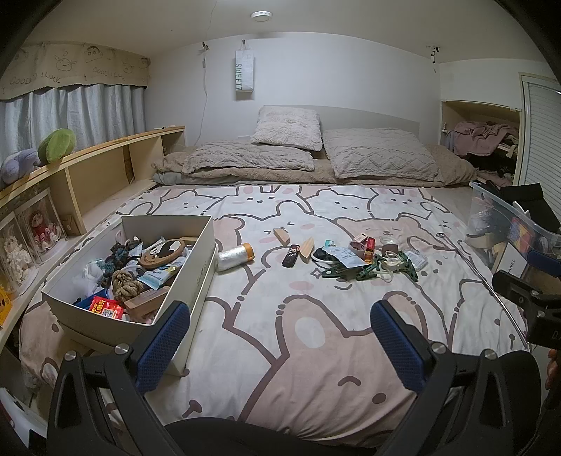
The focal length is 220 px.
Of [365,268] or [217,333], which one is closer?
[217,333]

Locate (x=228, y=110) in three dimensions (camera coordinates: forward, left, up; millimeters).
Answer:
(1225, 330, 869)

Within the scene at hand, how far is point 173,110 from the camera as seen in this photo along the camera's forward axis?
119.6 cm

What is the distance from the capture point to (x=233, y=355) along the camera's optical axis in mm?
280

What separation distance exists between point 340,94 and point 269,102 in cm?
48.1

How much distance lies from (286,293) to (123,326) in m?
0.289

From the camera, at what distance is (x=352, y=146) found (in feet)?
3.407

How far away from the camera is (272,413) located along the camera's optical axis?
210 mm

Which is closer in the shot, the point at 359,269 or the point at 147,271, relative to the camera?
the point at 147,271

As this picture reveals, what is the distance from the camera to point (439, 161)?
0.996m

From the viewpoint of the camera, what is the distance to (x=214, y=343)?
297 mm

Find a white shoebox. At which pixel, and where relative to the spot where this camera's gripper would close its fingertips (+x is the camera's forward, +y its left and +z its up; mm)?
[196,277], offset (214, 138, -28)

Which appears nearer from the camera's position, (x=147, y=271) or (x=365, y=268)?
(x=147, y=271)

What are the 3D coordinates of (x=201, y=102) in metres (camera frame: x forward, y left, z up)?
(1.184, 0.526, 0.940)

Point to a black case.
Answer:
[291,257]

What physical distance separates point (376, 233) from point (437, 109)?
1.479 metres

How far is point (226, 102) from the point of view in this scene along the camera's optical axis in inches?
47.02

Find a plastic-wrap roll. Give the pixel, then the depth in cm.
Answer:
[234, 258], 46.4 cm

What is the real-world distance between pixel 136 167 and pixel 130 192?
0.282 meters

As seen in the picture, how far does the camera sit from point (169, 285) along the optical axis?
1.002ft
